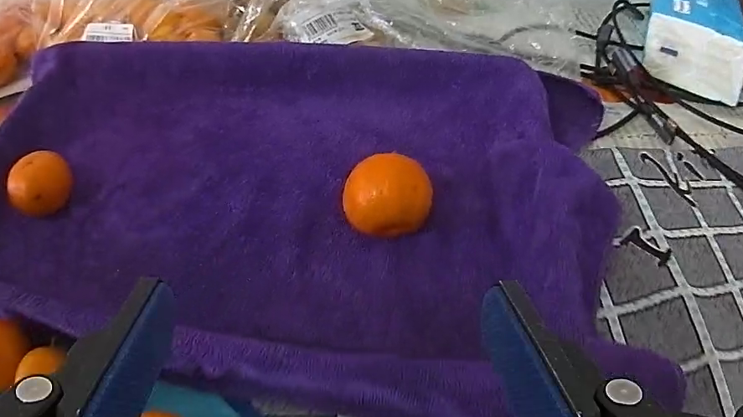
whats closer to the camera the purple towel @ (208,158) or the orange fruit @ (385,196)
the orange fruit

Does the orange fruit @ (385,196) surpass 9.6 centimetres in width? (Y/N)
N

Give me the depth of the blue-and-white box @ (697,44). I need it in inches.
12.2 inches

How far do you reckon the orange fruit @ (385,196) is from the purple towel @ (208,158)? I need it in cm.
12.1 centimetres

